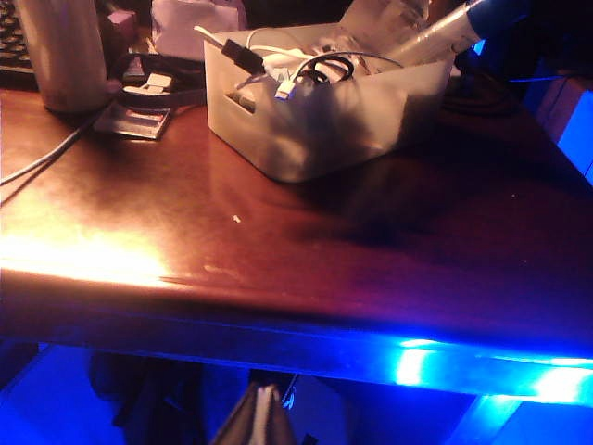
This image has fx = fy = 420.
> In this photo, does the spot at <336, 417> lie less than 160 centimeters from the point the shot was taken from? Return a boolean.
True
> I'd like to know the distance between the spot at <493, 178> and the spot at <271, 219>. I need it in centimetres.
22.7 centimeters
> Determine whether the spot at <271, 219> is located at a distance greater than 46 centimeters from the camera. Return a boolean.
False
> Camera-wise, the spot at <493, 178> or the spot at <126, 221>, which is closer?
The spot at <126, 221>
